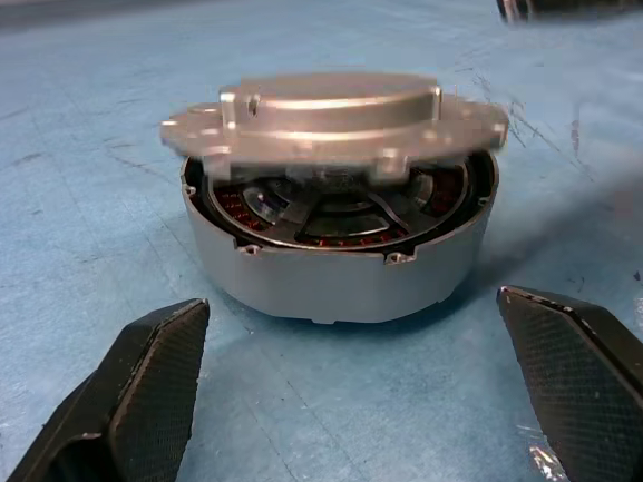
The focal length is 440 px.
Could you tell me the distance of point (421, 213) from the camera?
0.12m

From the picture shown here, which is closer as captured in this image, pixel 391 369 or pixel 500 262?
pixel 391 369

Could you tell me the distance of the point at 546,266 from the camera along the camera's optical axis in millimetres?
147

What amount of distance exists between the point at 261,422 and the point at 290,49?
0.29 m

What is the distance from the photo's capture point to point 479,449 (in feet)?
0.33

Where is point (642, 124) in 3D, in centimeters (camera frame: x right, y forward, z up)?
(16.6, 22.6, 6.1)

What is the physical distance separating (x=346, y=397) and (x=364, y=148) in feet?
0.20

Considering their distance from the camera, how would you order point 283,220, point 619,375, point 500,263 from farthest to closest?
1. point 500,263
2. point 283,220
3. point 619,375

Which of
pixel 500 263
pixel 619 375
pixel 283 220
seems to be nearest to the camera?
pixel 619 375

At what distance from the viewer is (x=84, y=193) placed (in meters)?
0.18

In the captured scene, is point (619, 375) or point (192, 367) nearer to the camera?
point (619, 375)

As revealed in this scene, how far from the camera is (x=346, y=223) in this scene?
0.380ft

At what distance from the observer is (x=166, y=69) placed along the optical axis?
0.989 feet

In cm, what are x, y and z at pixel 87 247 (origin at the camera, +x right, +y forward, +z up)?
(-8.5, 15.6, -0.2)

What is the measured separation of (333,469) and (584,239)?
122 mm

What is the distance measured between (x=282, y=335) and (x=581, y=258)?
0.10 meters

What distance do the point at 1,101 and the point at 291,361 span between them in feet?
0.87

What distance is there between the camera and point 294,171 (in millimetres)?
97

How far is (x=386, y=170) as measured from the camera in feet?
0.31

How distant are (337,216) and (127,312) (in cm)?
7.2

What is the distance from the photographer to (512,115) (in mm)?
235

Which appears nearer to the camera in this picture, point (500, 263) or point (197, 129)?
point (197, 129)

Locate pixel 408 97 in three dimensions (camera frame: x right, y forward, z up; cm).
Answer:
(2.1, 10.5, 3.4)
